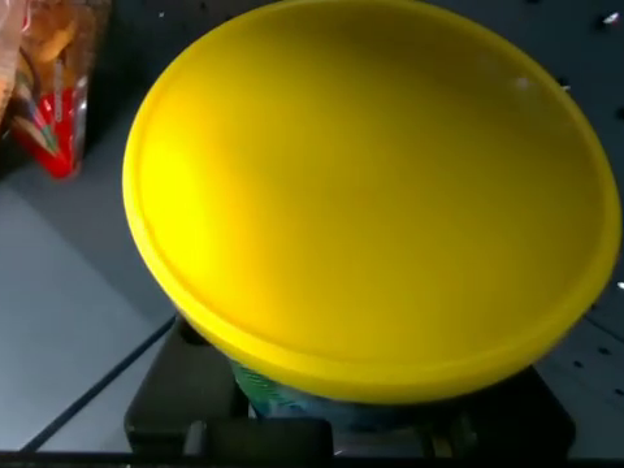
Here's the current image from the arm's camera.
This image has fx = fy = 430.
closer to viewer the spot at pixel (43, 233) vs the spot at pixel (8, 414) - the spot at pixel (8, 414)
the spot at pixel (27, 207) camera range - 30.8 cm
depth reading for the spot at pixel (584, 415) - 25.8 cm
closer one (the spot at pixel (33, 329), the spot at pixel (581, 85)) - the spot at pixel (581, 85)
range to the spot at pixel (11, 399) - 22.7 cm
